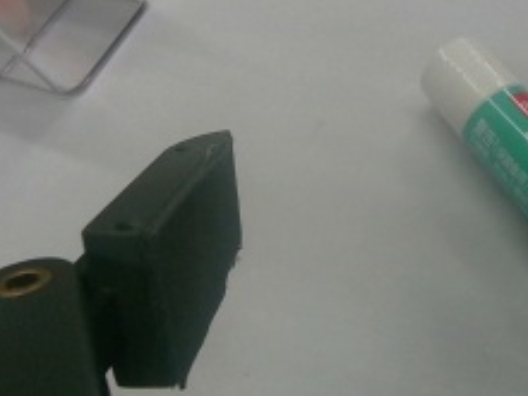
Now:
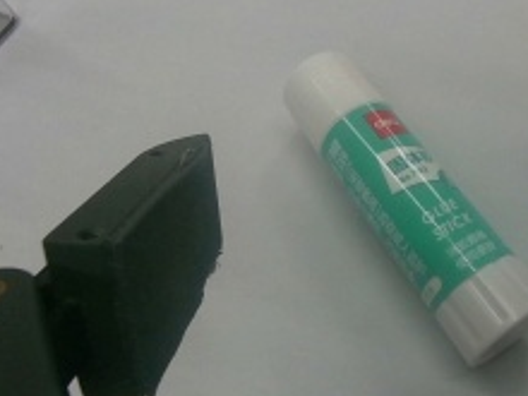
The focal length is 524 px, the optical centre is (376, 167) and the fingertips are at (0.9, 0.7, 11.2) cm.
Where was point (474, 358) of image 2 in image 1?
out of view
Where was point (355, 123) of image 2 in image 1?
[500, 104]
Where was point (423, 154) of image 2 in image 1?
out of view
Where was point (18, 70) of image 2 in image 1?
[152, 51]
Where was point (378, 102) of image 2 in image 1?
[516, 85]
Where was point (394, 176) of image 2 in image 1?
out of view
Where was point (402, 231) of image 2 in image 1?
out of view
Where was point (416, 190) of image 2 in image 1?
out of view
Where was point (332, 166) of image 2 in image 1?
[476, 144]
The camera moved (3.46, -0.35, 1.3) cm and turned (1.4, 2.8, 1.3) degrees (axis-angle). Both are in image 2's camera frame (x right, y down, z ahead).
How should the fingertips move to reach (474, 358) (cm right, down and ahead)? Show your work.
In image 1: out of view, so can't triangulate
Depth by eye: about 11.8 cm
Right of the camera = (x - centre x) * depth / focal length = (474 - 376) * 11.8 / 524 = 2.2 cm
Down from the camera = (y - centre y) * depth / focal length = (358 - 167) * 11.8 / 524 = 4.3 cm
Offset = (right, down, depth) - fingertips = (2.2, 4.3, 11.8) - (0.9, 0.7, 11.2) = (1.3, 3.6, 0.6) cm
Would the fingertips close on that exact spot? no
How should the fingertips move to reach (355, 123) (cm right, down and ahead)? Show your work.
In image 1: (500, 104)
Lens distortion: small
Corrected for the turn = (500, 104) rotated by (-1.4, -2.8, -1.3) degrees = (472, 115)
Parallax in x = 472 - 355 = 117 px
Pixels from centre = 472 - 376 = 96 px
Depth = (focal length * move right - pixels from centre * move ahead) / parallax = (524 * 3.46 - 96 * 1.3) / 117 = (1813.04 - 124.8) / 117 = 1688.24 / 117 = 14.4 cm
Right of the camera = (x - centre x) * depth / focal length = (355 - 376) * 14.4 / 524 = -0.6 cm
Down from the camera = (y - centre y) * depth / focal length = (123 - 167) * 14.4 / 524 = -1.2 cm
Offset = (right, down, depth) - fingertips = (-0.6, -1.2, 14.4) - (0.9, 0.7, 11.2) = (-1.5, -1.9, 3.2) cm
Would the fingertips close on that exact spot? no
